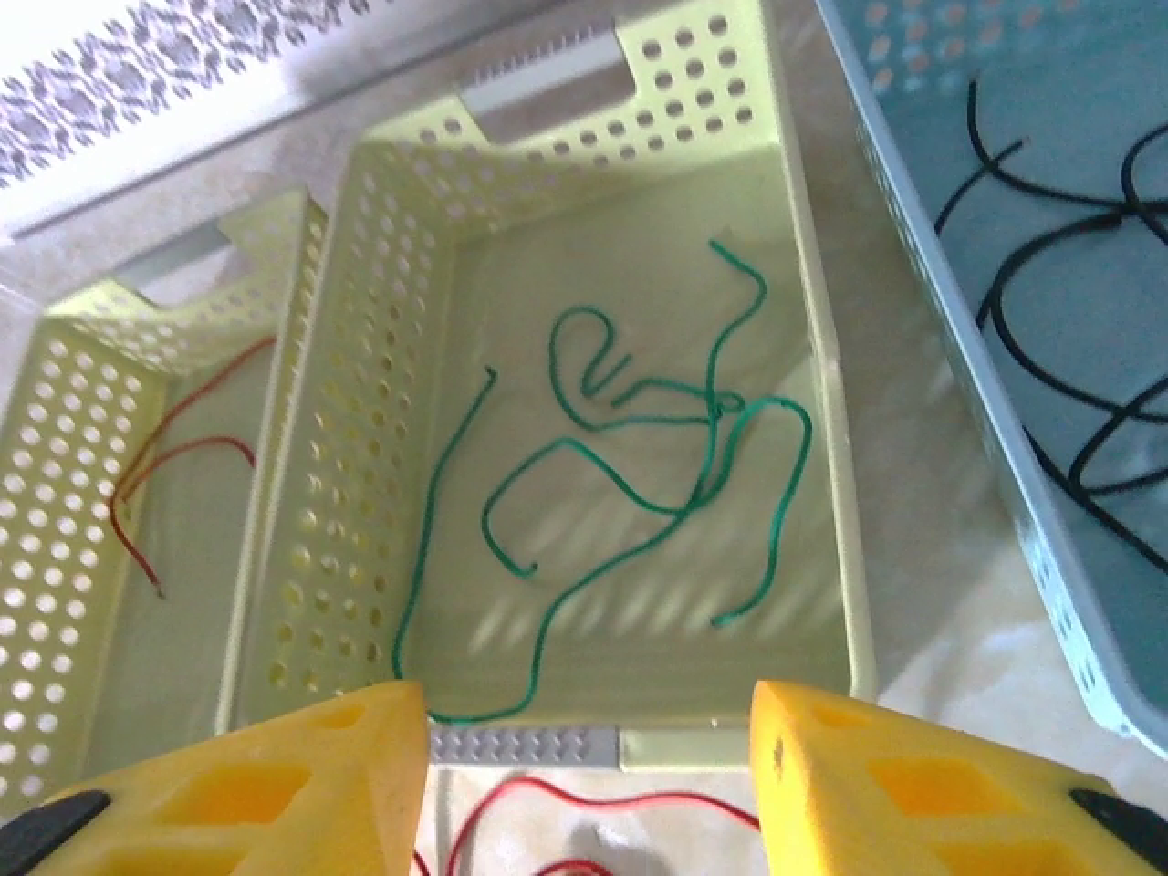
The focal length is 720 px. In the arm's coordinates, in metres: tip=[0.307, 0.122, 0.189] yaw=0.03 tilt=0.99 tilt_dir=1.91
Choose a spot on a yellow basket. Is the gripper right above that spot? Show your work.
Yellow basket: pixel (468, 236)
Spot straight below the gripper: (810, 772)
Gap right in the picture: about -0.149 m
Gap up in the picture: about 0.281 m
Picture right, in the arm's axes = (cos(yaw), sin(yaw)) = (cos(0.03), sin(0.03)) = (1.000, 0.030)
Picture up, in the arm's axes = (-sin(yaw), cos(yaw)) = (-0.030, 1.000)
Move = gap right * picture right + gap up * picture up = -0.149 * (1.000, 0.030) + 0.281 * (-0.030, 1.000) = (-0.157, 0.277) m
Goal = tip + move = (0.307, 0.122) + (-0.157, 0.277) = (0.150, 0.399) m
Length of the move = sqrt((-0.157)^2 + 0.277^2) = 0.318 m
Lined up (within 0.02 m)? 0.318 >= 0.02, so no
